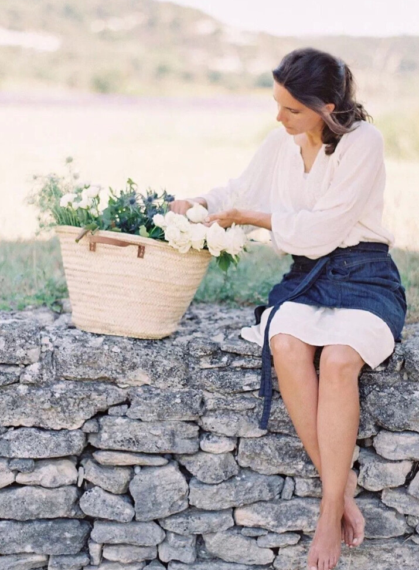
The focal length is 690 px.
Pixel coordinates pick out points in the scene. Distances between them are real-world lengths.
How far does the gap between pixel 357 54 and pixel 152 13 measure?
20.0 feet

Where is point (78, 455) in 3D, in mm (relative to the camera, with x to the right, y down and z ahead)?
(-515, 669, 2711)

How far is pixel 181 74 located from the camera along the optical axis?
45.5ft

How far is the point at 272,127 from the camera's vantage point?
8209mm

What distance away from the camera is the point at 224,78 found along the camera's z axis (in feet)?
44.1

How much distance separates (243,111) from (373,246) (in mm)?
6839

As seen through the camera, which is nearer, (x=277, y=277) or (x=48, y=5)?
(x=277, y=277)

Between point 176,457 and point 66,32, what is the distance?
13506 mm

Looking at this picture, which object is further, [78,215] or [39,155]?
[39,155]

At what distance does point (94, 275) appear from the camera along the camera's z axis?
2.59 m

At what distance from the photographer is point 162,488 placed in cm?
264

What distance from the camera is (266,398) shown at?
256cm

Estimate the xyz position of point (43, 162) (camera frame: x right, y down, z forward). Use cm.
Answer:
(-151, -111, 626)

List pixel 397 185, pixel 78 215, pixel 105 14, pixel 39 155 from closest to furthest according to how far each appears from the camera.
pixel 78 215 < pixel 397 185 < pixel 39 155 < pixel 105 14

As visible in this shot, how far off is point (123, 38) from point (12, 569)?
1389 centimetres

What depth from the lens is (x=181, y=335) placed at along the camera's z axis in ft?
9.15

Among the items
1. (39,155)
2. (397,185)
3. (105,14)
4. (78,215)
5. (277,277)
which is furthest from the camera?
(105,14)

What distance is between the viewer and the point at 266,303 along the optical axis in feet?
10.8

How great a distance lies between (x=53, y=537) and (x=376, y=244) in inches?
66.6

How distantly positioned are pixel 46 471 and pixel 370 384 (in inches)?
50.5

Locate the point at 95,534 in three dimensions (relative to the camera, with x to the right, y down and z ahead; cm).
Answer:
(-44, 96, 266)

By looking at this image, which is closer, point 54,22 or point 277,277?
point 277,277

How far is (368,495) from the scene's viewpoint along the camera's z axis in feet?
8.80
